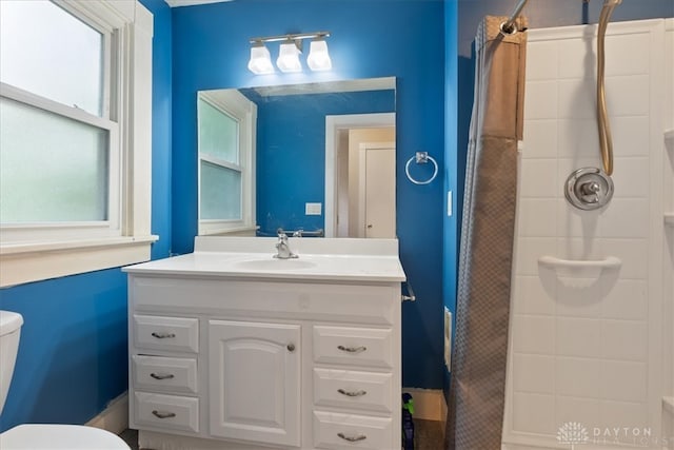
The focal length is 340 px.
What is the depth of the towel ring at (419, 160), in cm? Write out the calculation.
Endpoints: (404, 168), (439, 168)
Actual size ≈ 18.0 cm
Size in pixels = 439 - 404 = 35 px
Depth = focal length · actual size / size in pixels = 340 · 18.0 / 35 = 174.9 cm
